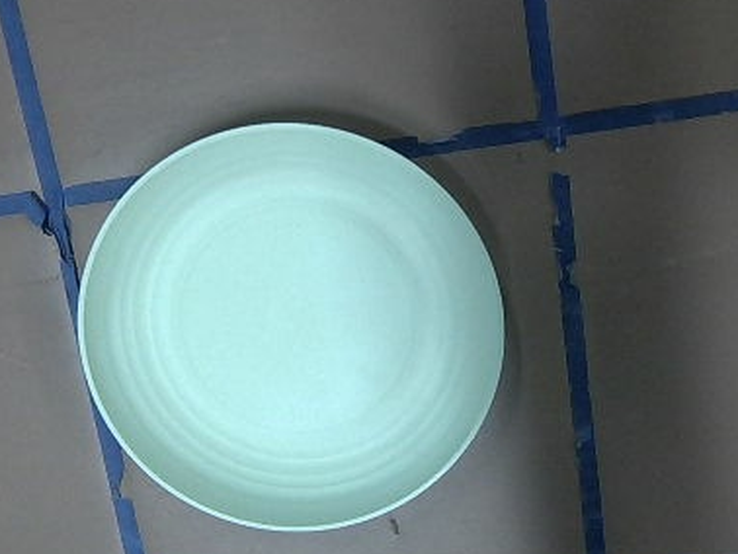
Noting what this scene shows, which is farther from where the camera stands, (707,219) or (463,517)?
(463,517)

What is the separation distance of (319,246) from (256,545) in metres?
0.167

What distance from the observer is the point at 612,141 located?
42.7 centimetres

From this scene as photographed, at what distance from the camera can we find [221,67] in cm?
42.6

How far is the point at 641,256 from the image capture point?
440 mm

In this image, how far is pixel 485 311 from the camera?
0.427 meters

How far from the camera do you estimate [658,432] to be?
1.512 ft

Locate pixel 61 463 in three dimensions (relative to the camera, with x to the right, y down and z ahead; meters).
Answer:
(-0.160, 0.097, 0.477)

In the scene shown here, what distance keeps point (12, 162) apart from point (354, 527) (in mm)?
252

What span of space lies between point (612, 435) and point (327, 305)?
16.1 cm

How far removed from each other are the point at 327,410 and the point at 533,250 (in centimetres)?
13.1

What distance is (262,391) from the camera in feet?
1.505

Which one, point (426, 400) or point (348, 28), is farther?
point (426, 400)

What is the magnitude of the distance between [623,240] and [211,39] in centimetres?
21.9

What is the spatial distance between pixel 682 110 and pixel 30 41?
12.11 inches

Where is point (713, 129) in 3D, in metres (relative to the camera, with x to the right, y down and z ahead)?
(0.163, -0.070, 0.424)

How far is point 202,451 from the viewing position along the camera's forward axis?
0.460 m

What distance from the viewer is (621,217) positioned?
0.436 metres

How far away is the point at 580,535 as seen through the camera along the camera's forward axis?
18.72 inches

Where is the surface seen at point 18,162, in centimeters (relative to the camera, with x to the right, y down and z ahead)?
(-16.9, -5.5, 44.1)
